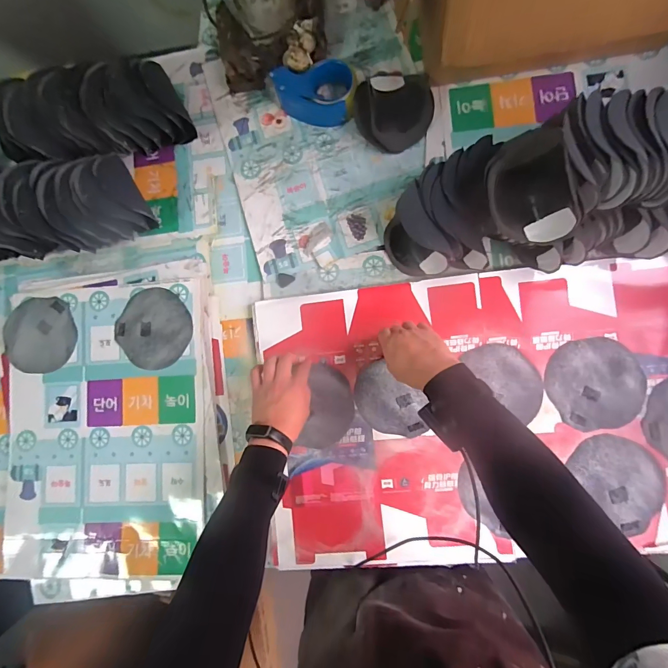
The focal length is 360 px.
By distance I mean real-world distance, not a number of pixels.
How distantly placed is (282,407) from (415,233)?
1.124ft

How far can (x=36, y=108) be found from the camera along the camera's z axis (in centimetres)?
66.8

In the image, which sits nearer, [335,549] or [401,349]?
[401,349]

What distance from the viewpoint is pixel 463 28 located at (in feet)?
1.739

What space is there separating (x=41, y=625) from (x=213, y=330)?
2.989 feet

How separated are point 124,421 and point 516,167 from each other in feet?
2.554

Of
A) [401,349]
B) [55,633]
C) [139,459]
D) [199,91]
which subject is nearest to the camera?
[401,349]

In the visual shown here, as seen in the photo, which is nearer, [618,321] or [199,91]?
[618,321]

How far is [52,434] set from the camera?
27.53 inches

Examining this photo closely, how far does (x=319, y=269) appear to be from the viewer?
26.08 inches

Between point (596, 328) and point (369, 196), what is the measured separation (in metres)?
0.453

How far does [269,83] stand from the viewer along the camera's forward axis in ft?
2.189

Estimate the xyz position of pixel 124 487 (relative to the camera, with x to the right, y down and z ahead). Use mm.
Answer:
(-390, 286, 672)

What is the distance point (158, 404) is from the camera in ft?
2.225

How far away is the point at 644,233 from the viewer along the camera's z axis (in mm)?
542

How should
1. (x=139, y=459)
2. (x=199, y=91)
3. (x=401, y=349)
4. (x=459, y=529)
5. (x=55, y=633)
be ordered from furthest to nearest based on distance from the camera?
1. (x=55, y=633)
2. (x=199, y=91)
3. (x=139, y=459)
4. (x=459, y=529)
5. (x=401, y=349)

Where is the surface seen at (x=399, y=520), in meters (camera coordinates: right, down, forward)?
(0.110, 0.314, 0.609)

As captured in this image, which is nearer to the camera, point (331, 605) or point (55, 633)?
point (331, 605)

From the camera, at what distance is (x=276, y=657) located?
1.172m

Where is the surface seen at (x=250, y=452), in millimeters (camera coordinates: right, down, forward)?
(-118, 167, 508)

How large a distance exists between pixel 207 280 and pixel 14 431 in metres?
0.480

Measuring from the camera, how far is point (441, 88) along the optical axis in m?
0.681

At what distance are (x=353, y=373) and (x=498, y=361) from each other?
9.70 inches
